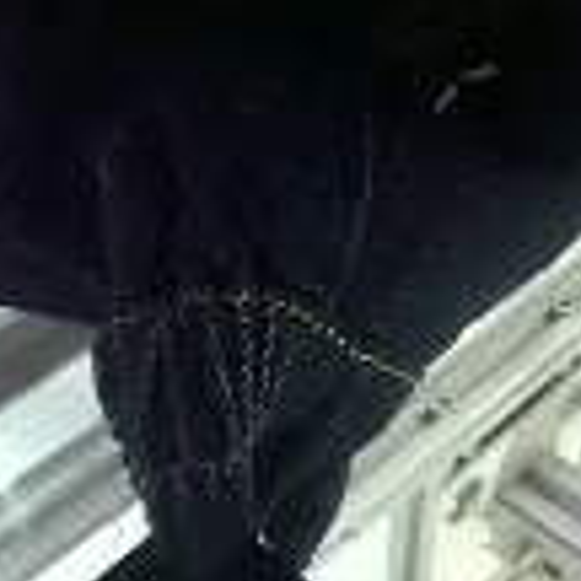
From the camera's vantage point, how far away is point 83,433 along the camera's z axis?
32.0cm

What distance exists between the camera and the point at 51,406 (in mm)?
305

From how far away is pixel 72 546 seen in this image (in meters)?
0.34

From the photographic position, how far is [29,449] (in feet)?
1.01

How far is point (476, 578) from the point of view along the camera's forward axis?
20.94 inches

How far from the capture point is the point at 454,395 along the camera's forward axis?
440 mm

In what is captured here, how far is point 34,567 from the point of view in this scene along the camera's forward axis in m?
0.33

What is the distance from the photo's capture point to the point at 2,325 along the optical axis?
0.911 feet

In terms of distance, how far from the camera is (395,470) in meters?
0.44
